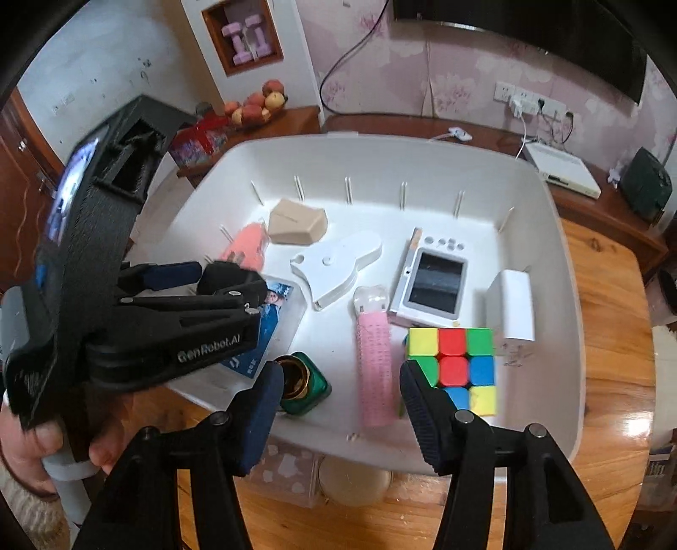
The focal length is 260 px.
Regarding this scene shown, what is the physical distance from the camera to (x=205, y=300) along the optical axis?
11.4 cm

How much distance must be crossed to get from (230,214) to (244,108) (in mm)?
754

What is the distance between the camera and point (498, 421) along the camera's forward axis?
0.157 metres

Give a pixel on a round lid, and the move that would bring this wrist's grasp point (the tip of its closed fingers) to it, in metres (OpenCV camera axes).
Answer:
(353,482), offset (0.007, 0.086, 0.014)

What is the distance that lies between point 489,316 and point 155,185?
2.214 m

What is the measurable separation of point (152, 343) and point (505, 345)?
19.3 centimetres

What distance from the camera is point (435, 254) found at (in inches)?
7.99

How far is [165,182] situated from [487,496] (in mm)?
2283

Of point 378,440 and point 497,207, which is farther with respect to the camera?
point 497,207

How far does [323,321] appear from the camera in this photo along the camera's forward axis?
0.216 metres

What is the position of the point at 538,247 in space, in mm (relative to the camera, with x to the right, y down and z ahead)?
(153, -40, 158)

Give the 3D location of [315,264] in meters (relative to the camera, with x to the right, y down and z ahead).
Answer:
(-0.023, -0.030, 0.221)

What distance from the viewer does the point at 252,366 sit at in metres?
0.169

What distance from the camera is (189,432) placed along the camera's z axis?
0.067 metres

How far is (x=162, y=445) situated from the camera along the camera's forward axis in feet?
0.193

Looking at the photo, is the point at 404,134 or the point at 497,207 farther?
the point at 404,134

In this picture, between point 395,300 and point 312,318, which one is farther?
point 312,318

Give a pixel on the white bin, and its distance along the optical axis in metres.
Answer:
(563,262), 0.124 metres

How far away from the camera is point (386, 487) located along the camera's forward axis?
14.1cm
